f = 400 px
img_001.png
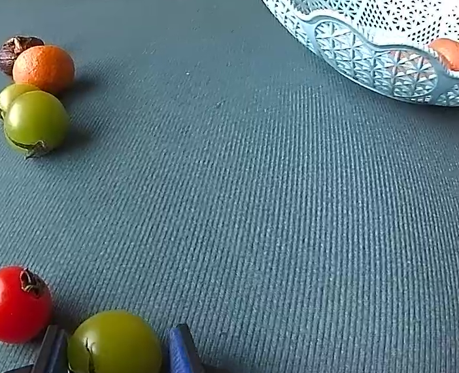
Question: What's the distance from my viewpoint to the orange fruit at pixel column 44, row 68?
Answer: 0.220 m

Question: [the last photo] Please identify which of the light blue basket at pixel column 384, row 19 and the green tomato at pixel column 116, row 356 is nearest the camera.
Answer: the green tomato

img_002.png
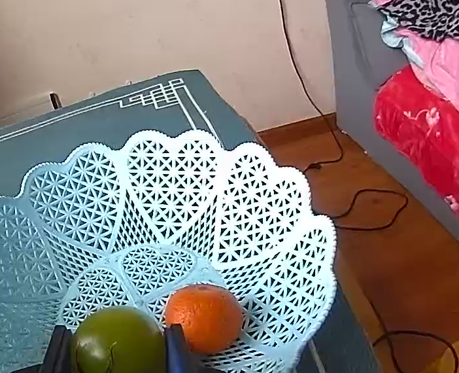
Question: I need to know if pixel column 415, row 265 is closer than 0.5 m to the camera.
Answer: no

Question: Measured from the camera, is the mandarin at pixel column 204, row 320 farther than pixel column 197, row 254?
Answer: no

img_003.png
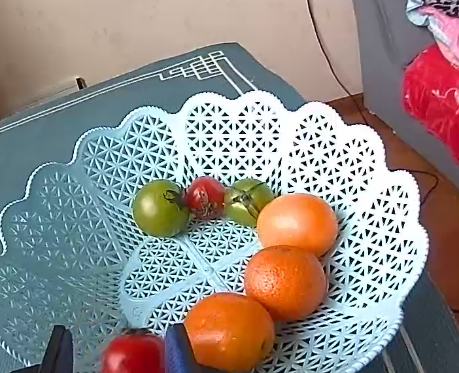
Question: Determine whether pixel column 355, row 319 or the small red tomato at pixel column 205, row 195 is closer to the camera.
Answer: pixel column 355, row 319

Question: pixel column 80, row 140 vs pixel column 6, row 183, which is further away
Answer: pixel column 6, row 183

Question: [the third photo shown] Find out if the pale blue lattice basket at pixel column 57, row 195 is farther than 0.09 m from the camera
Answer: yes

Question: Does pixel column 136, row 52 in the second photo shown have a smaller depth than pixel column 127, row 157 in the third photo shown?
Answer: no

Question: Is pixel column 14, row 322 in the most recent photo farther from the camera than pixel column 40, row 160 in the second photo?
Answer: no

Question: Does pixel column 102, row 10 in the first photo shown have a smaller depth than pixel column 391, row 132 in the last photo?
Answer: yes

